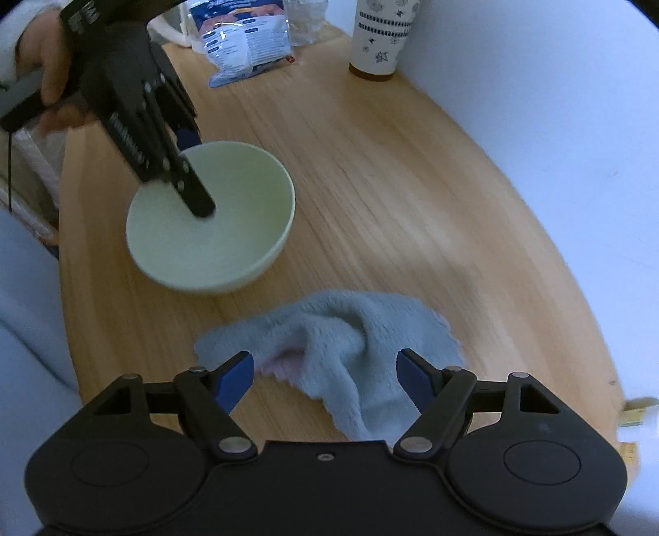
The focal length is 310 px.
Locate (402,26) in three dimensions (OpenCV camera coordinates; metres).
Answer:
(0.083, -0.301, 0.259)

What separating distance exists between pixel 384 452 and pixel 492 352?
0.231 meters

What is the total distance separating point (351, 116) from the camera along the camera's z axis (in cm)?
31.7

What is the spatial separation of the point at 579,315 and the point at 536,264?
8.7 cm

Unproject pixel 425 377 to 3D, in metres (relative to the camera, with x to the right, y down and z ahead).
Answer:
(0.031, 0.031, 0.096)

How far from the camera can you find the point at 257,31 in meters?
0.280

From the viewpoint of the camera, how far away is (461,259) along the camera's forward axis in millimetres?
269

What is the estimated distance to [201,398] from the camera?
0.234 feet

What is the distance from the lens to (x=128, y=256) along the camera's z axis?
0.756 feet

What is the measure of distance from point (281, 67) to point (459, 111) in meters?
0.242

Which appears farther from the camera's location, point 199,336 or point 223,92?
point 223,92

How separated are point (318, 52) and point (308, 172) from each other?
253 millimetres

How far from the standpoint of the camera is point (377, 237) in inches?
10.44

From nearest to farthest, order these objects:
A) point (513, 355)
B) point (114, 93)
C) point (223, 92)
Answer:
1. point (114, 93)
2. point (513, 355)
3. point (223, 92)

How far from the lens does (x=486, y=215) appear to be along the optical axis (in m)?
0.293

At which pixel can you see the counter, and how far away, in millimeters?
(392, 186), 287 millimeters

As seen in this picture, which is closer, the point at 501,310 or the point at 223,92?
the point at 501,310

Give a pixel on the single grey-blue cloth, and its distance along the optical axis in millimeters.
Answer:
[337,341], 201 millimeters

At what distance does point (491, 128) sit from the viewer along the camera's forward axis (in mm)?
286
